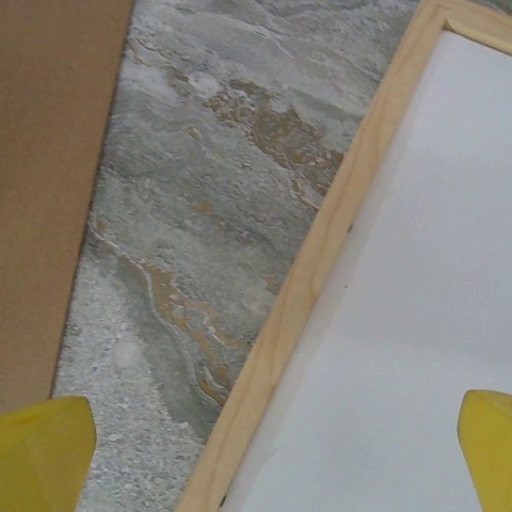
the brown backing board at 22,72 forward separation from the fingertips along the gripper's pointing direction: 16.2 cm
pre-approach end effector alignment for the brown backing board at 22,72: left by 12.8 cm and up by 6.7 cm
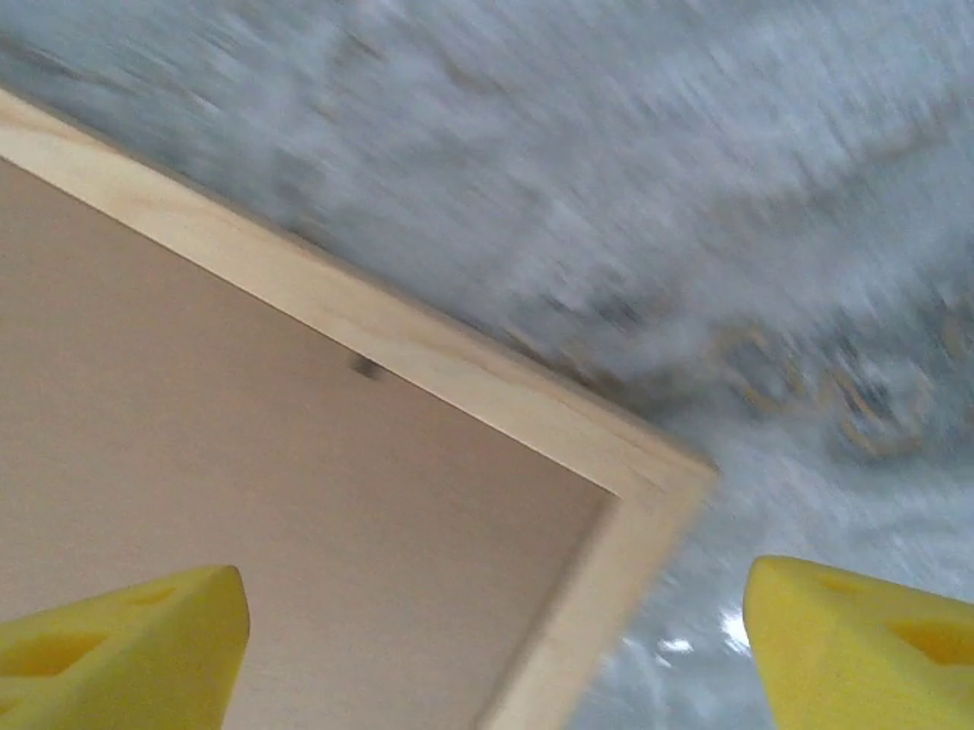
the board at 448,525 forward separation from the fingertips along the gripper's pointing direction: 4.8 cm
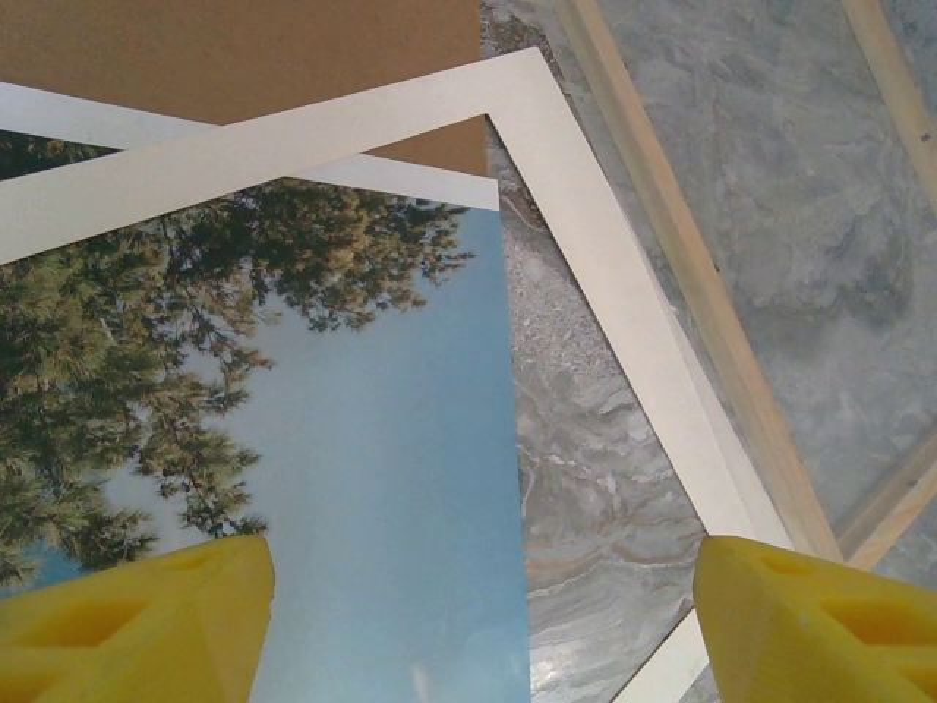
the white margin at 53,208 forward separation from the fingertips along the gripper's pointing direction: 11.6 cm
